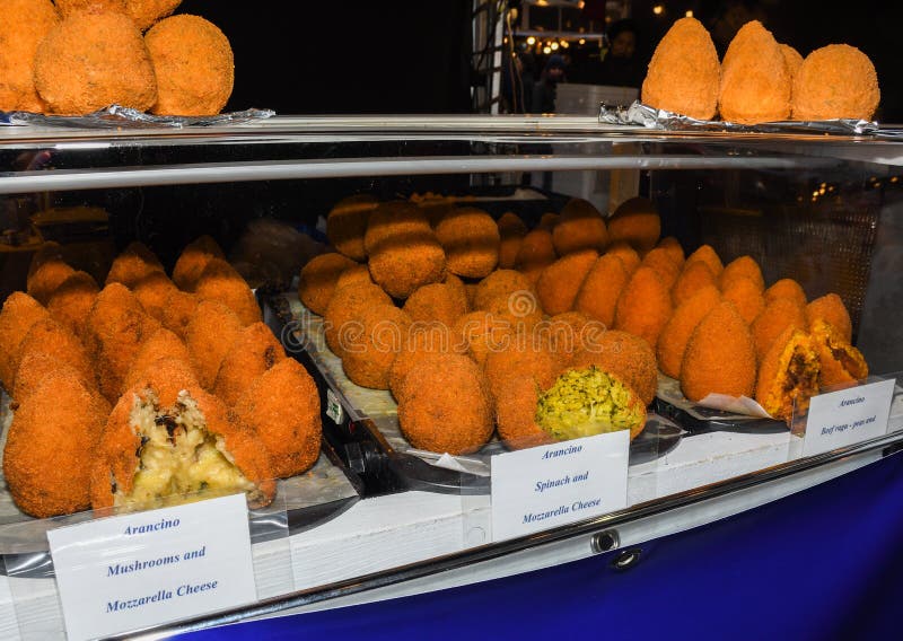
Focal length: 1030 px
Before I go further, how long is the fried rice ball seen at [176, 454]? Along its longest axis, the fried rice ball seen at [176, 454] measures 3.6 in.
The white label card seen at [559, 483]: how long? Measured along its longest side, the white label card seen at [559, 483] is about 3.2 in.
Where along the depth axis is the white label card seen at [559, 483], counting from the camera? Measured from the camera, the white label card seen at [559, 483] is 22.6 in away.
